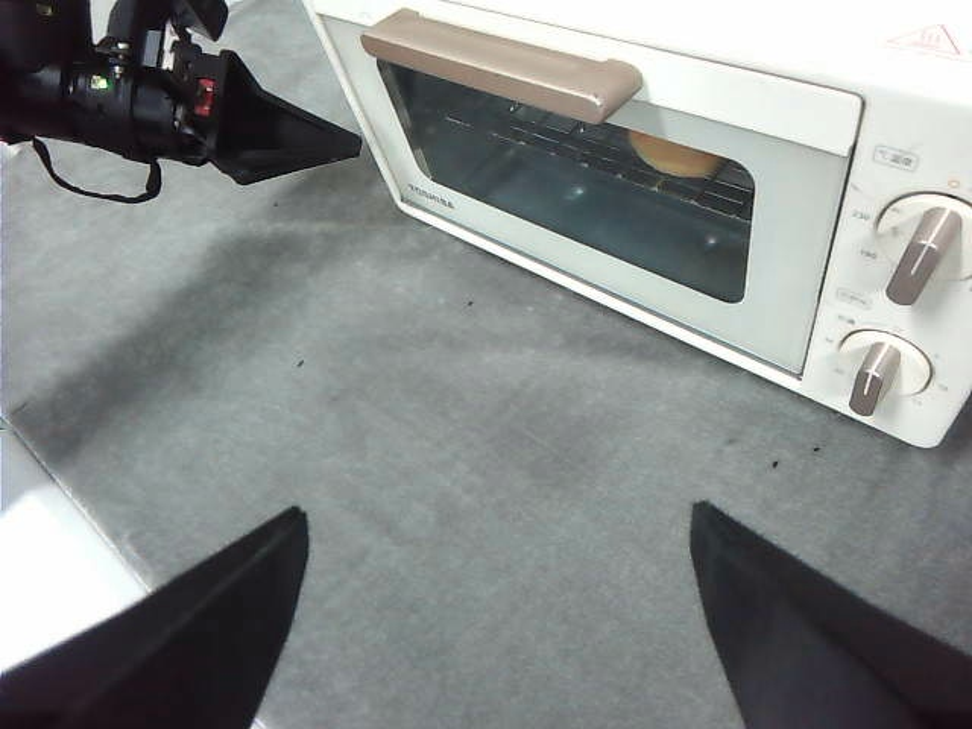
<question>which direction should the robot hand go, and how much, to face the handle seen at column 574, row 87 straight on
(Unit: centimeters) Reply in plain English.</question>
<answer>2.9 centimetres to the right and 7.5 centimetres up, then it's aligned.</answer>
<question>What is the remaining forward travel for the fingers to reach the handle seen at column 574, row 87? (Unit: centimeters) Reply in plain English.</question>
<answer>The handle seen at column 574, row 87: 17.7 centimetres.</answer>
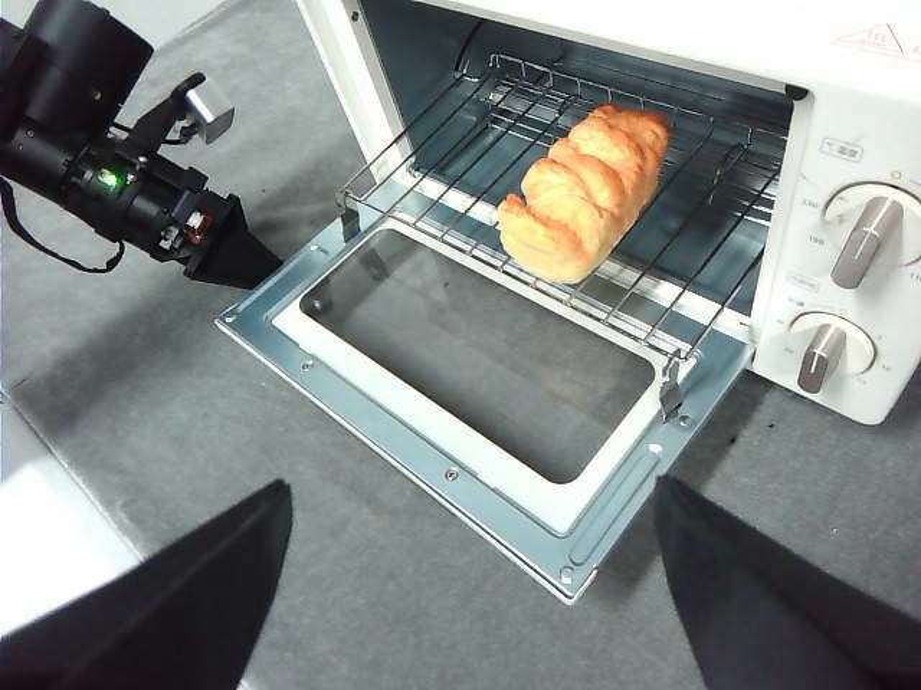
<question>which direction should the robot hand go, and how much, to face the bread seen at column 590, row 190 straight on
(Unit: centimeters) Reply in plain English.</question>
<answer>5.9 centimetres to the right and 2.6 centimetres up, then it's aligned.</answer>
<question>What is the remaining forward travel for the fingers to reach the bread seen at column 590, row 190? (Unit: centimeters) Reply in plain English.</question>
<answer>The bread seen at column 590, row 190: 22.5 centimetres.</answer>
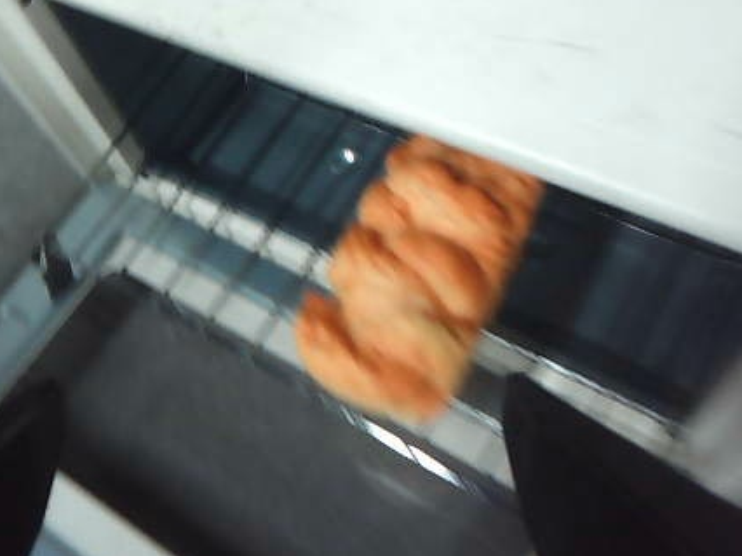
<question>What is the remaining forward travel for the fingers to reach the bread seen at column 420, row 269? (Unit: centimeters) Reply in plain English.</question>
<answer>The bread seen at column 420, row 269: 11.9 centimetres.</answer>
